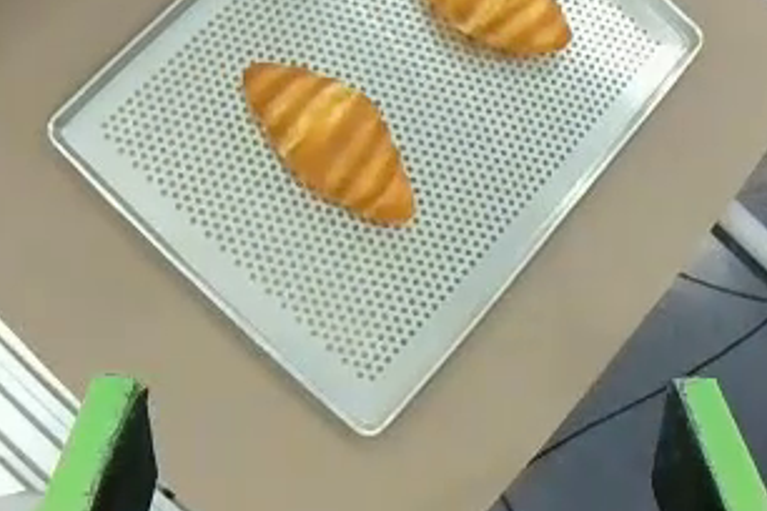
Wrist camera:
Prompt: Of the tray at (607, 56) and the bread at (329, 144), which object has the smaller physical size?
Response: the bread

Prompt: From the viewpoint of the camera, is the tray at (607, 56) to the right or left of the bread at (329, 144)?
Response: right

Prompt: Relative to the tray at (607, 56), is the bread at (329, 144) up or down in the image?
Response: down

